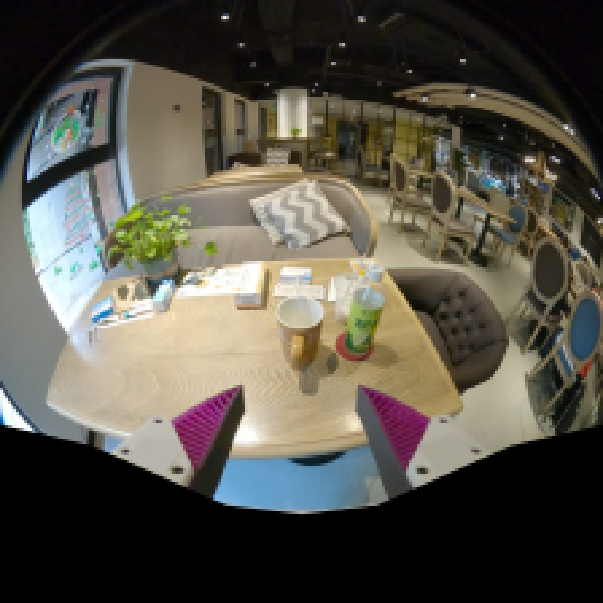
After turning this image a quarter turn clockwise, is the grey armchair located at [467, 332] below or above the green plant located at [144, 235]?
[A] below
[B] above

A

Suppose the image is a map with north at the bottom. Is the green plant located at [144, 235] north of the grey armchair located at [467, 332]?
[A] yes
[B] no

B

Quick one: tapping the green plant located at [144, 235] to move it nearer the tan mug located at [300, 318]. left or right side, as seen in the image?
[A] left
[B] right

A

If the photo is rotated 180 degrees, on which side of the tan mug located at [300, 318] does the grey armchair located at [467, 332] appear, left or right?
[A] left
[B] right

A

